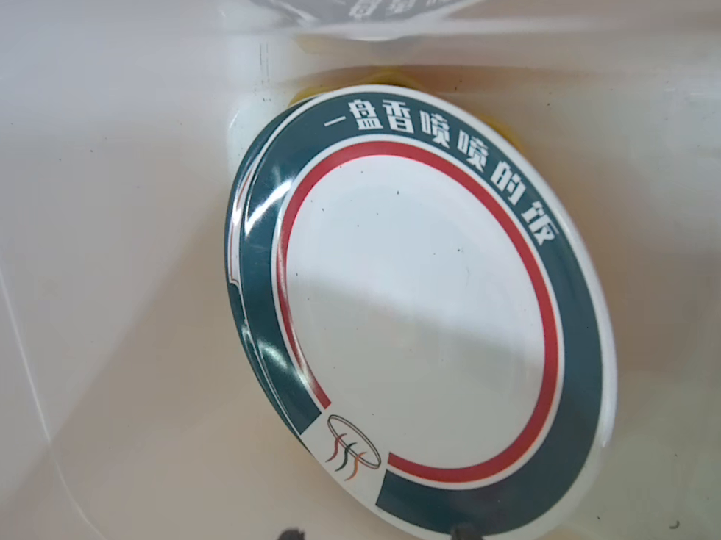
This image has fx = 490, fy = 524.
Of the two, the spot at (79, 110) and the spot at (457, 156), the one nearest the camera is the spot at (457, 156).
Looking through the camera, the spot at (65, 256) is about 0.247 m away.
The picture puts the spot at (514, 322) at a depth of 0.169 m.
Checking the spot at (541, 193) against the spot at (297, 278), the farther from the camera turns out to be the spot at (297, 278).
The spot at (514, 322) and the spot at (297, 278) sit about 0.104 m from each other.
